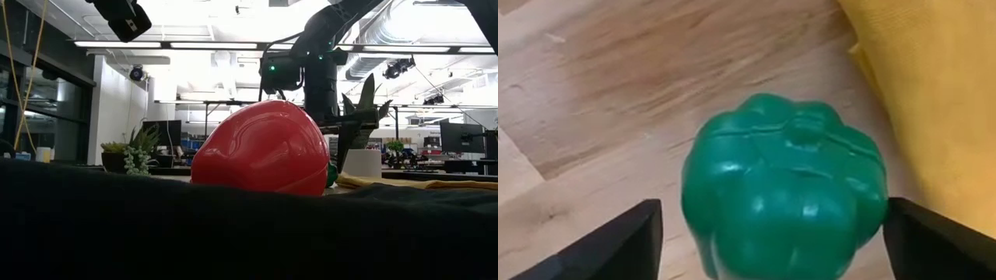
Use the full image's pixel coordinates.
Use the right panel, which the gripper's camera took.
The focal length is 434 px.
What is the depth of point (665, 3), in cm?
10.7
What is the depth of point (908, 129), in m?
0.107
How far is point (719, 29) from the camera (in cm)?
10.9
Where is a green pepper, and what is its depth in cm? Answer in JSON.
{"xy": [785, 191], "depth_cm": 8.4}
